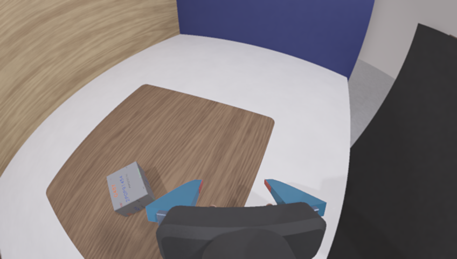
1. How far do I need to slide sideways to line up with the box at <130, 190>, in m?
0.145m to the left
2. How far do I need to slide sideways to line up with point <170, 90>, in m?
0.156m to the left
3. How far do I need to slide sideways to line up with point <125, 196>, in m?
0.149m to the left
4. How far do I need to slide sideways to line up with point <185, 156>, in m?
0.079m to the left
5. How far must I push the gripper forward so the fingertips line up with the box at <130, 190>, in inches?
1.1in
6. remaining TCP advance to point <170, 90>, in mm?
253mm
